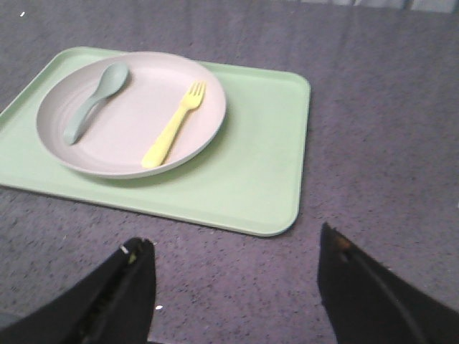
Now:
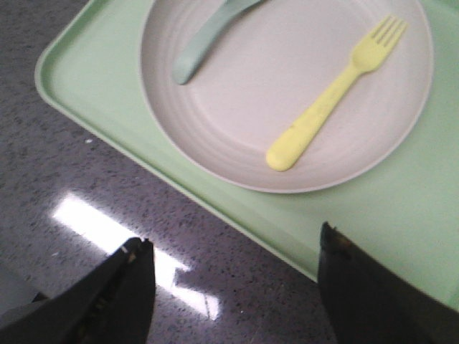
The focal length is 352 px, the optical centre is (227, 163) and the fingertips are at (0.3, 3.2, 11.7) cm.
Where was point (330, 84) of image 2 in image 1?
[171, 117]
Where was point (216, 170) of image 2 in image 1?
[111, 182]
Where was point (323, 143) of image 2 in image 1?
[179, 148]
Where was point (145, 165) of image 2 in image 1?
[54, 197]
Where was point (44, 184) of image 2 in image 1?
out of view
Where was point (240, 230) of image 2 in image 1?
[137, 215]
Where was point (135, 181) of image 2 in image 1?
[49, 210]
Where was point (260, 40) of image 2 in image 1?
[122, 110]
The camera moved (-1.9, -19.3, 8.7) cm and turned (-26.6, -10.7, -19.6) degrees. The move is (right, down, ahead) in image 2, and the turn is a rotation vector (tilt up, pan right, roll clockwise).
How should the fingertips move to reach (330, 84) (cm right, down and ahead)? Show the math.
In image 1: (171, 117)
Lens distortion: small
Corrected for the turn = (171, 117) rotated by (26.6, 10.7, 19.6) degrees = (287, -79)
Shift in y = -79 − 84 = -163 px
Pixels from centre = -79 − 163 = -242 px
Depth = (focal length × move down − pixels from centre × move ahead) ÷ shift = (352 × (-19.3) − (-242) × 8.7) ÷ (-163) = (-6793.6 − (-2105.4)) ÷ (-163) = -4688.2 ÷ (-163) = 28.8 cm
Right of the camera = (x − centre x) × depth ÷ focal length = (330 − 227) × 28.8 ÷ 352 = 8.4 cm
Down from the camera = (y − centre y) × depth ÷ focal length = (84 − 163) × 28.8 ÷ 352 = -6.5 cm
Offset = (right, down, depth) − fingertips = (8.4, -6.5, 28.8) − (0.3, 3.2, 11.7) = (8.1, -9.7, 17.1) cm
Is that point where the fingertips would close? no
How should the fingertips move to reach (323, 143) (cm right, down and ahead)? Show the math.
In image 1: (179, 148)
Lens distortion: small
Corrected for the turn = (179, 148) rotated by (26.6, 10.7, 19.6) degrees = (283, -35)
Shift in y = -35 − 143 = -178 px
Pixels from centre = -35 − 163 = -198 px
Depth = (focal length × move down − pixels from centre × move ahead) ÷ shift = (352 × (-19.3) − (-198) × 8.7) ÷ (-178) = (-6793.6 − (-1722.6)) ÷ (-178) = -5071 ÷ (-178) = 28.5 cm
Right of the camera = (x − centre x) × depth ÷ focal length = (323 − 227) × 28.5 ÷ 352 = 7.8 cm
Down from the camera = (y − centre y) × depth ÷ focal length = (143 − 163) × 28.5 ÷ 352 = -1.6 cm
Offset = (right, down, depth) − fingertips = (7.8, -1.6, 28.5) − (0.3, 3.2, 11.7) = (7.5, -4.8, 16.8) cm
Is that point where the fingertips would close? no
